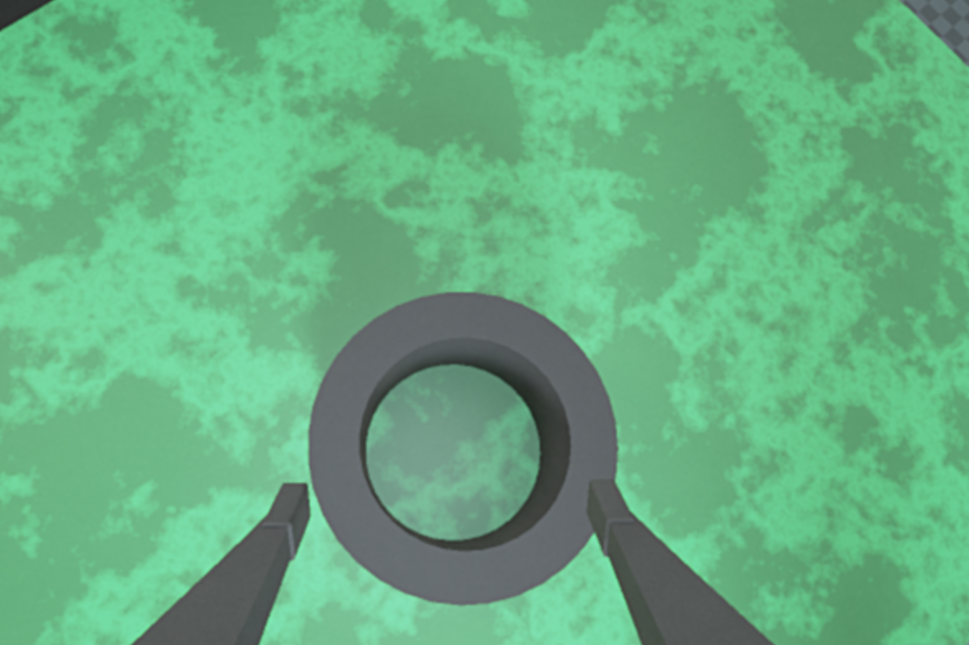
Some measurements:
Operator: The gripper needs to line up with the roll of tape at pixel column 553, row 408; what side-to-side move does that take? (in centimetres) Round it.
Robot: right 4
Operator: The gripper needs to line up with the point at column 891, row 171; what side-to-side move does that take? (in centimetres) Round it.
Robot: right 23
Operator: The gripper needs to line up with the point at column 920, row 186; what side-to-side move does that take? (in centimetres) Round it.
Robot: right 25
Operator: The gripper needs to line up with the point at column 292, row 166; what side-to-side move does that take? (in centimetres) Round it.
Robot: left 7
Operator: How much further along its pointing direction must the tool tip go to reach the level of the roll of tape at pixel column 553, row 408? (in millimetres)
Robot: 90
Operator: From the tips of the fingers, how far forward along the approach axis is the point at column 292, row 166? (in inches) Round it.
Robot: 7
